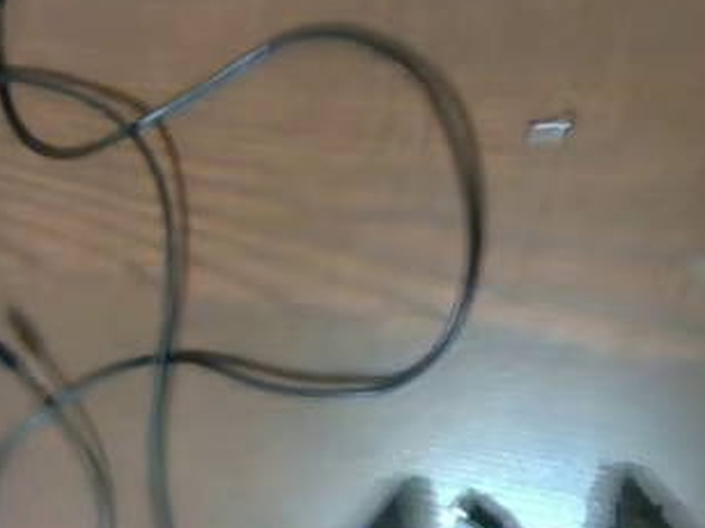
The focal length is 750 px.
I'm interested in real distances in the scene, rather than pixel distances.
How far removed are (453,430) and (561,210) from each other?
120mm

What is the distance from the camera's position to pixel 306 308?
1.319 feet

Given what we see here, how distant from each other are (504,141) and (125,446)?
0.941 feet

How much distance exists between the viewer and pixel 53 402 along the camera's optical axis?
493 millimetres

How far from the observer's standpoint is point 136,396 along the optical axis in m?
0.46

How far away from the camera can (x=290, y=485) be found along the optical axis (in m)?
0.41

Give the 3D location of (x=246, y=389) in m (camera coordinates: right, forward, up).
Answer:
(-0.055, 0.423, -0.068)

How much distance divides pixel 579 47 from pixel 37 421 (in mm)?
392

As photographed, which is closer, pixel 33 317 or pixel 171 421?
pixel 171 421

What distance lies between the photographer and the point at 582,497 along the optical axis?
0.33m

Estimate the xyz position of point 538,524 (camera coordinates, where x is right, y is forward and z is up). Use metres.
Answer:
(0.089, 0.345, -0.125)

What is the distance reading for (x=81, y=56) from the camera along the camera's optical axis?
46.8cm

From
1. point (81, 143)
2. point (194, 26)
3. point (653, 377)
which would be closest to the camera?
point (653, 377)

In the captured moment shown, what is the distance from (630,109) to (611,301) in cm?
8.7

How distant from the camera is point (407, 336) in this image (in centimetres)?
37.4

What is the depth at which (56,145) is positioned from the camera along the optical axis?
481 mm

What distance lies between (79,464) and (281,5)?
11.68 inches

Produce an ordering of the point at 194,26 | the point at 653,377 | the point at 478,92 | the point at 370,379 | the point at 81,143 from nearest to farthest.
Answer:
the point at 653,377, the point at 478,92, the point at 370,379, the point at 194,26, the point at 81,143

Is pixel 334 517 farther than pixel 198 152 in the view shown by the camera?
No

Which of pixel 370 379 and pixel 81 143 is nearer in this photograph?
pixel 370 379

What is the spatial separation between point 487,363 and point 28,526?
327 mm

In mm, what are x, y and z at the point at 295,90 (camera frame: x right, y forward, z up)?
(-27, 399, 90)

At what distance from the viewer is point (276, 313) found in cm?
41.1
